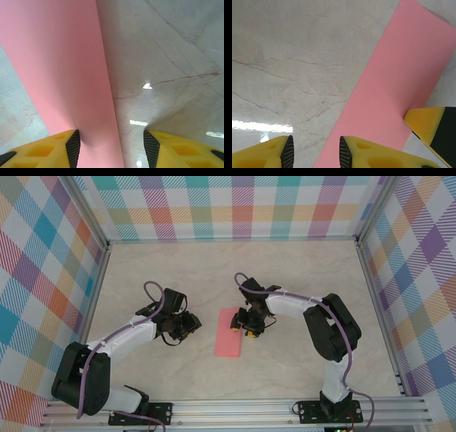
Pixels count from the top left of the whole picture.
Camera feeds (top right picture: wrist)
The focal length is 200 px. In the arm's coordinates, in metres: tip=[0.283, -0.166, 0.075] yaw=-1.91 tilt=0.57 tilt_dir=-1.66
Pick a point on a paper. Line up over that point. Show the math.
Paper: at (394, 95)
Going straight down, the gripper lands at: (271, 98)
Offset right in the image ≈ 0.130 m
Offset up in the image ≈ -0.028 m
Image right, in the arm's axes = (cos(yaw), sin(yaw)) = (cos(-1.91), sin(-1.91)) = (-0.333, -0.943)
Image up, in the arm's axes = (-sin(yaw), cos(yaw)) = (0.943, -0.333)
Move = offset right × image right + offset up × image up = 0.130 × (-0.333, -0.943) + (-0.028) × (0.943, -0.333) = (-0.070, -0.113) m
New position = tip + move = (0.283, -0.166) + (-0.070, -0.113) = (0.213, -0.279) m
Length of the move = √((-0.070)² + (-0.113)²) = 0.133 m
Lined up before the move (within 0.02 m)? 0.133 ≥ 0.02, so no
